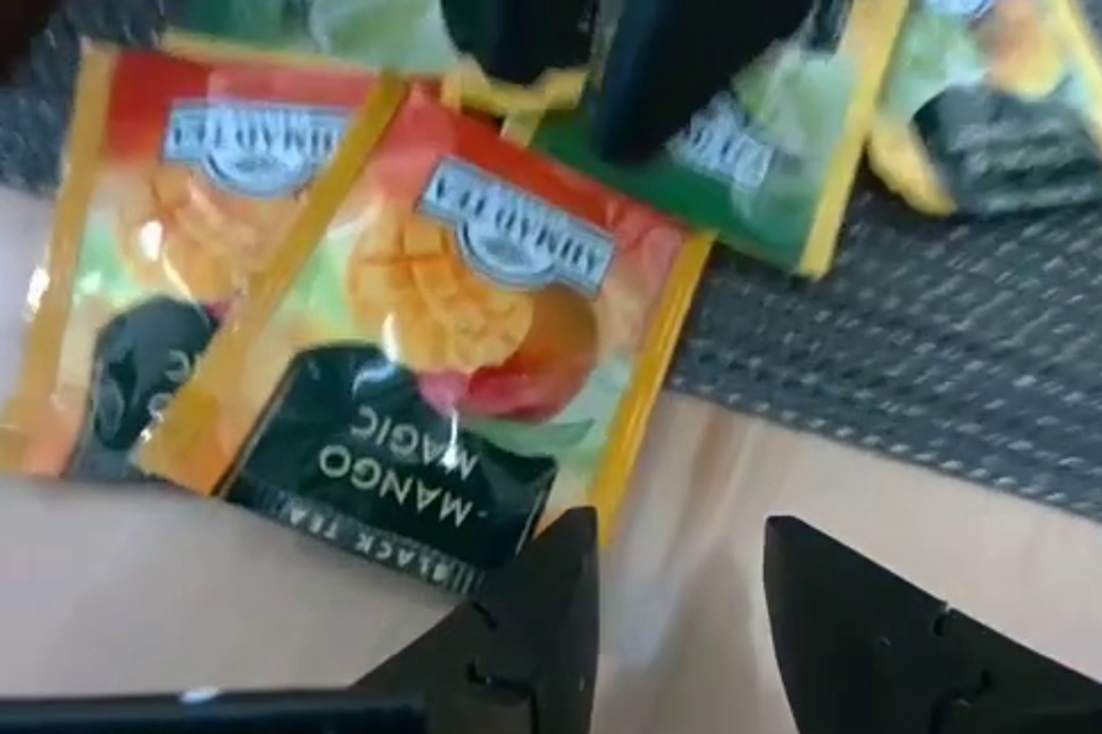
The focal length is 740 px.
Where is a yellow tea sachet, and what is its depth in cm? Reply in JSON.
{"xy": [414, 405], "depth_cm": 11.1}
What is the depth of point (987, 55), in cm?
15.8
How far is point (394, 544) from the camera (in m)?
0.108
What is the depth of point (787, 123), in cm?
14.2
